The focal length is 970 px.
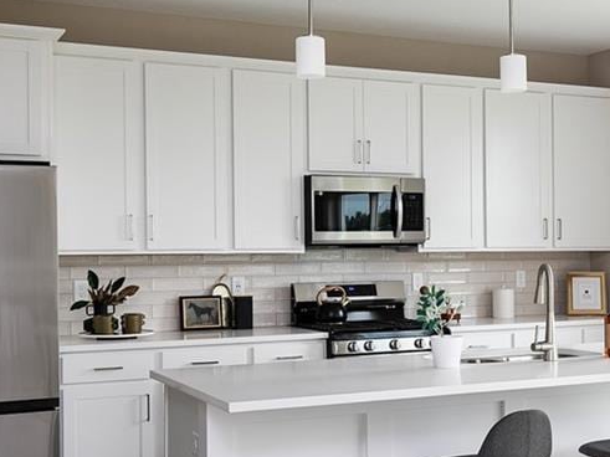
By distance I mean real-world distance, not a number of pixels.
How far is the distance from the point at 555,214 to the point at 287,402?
3916 mm

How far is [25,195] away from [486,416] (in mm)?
2298

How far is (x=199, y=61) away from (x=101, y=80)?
0.54 m

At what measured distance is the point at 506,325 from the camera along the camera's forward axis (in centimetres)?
582

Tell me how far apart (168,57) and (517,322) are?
8.70 ft

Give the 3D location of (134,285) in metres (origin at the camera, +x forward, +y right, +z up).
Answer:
(5.55, -0.95, -0.32)

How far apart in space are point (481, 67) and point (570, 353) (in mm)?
2947

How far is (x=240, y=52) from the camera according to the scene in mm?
5817

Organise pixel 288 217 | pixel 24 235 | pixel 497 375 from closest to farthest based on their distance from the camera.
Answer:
pixel 497 375 < pixel 24 235 < pixel 288 217

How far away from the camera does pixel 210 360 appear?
508 centimetres

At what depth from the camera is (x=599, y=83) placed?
6717 mm

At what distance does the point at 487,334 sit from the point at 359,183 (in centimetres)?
119

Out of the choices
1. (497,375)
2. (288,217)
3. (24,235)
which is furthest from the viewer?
(288,217)

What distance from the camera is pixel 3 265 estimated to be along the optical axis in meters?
4.44

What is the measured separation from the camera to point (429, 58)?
634 centimetres

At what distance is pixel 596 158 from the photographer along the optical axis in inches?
254

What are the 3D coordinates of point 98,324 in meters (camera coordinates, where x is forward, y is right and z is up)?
(5.07, -1.05, -0.50)

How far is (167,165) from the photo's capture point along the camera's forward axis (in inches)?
209

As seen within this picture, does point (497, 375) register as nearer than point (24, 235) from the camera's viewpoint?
Yes

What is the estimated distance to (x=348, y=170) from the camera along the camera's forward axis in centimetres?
576

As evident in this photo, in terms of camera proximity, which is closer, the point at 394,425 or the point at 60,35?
the point at 394,425

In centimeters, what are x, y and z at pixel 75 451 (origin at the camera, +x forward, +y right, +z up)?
(480, -111, -109)

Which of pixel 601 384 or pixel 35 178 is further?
pixel 35 178
